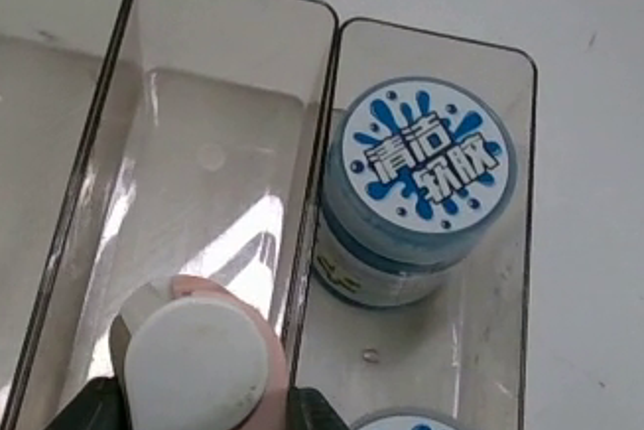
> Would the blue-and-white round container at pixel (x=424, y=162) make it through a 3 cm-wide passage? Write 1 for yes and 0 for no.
0
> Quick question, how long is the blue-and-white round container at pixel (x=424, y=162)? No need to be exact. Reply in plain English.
I'd guess 9 cm.
